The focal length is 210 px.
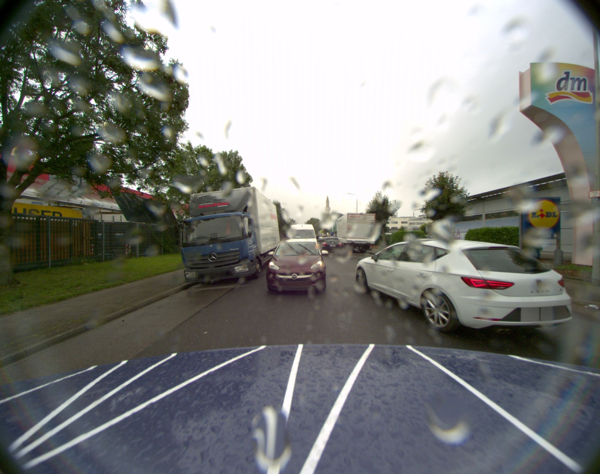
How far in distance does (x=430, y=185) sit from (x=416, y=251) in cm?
1556

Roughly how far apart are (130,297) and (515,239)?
17124 millimetres

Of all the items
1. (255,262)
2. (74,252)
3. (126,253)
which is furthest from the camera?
(126,253)

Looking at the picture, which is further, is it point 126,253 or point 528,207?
point 126,253

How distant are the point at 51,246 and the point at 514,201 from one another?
29536 millimetres

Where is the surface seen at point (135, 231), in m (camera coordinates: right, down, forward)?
(-11.47, -0.56, 14.54)

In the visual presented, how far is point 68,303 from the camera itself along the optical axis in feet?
19.2

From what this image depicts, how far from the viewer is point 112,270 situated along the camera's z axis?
10.3 m

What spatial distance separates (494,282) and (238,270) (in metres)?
6.10

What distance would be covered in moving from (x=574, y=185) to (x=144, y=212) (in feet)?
83.9

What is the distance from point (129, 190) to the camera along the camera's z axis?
8.63 m

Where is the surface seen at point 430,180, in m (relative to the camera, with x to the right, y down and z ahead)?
(10.24, -4.67, 16.70)

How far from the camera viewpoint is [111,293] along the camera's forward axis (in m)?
6.99

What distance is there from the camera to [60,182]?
9.19 metres

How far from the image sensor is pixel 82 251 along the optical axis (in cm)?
1148

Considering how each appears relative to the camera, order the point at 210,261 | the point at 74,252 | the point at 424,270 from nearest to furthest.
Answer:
the point at 424,270, the point at 210,261, the point at 74,252

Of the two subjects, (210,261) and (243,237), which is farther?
(243,237)

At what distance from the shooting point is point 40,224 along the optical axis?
31.5ft

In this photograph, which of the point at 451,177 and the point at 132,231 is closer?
the point at 132,231

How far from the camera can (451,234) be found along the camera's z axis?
23.6m

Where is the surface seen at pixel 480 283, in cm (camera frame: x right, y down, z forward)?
(235, 58, 276)

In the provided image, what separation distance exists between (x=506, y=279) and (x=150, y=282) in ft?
35.0

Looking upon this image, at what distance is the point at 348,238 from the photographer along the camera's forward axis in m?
19.2
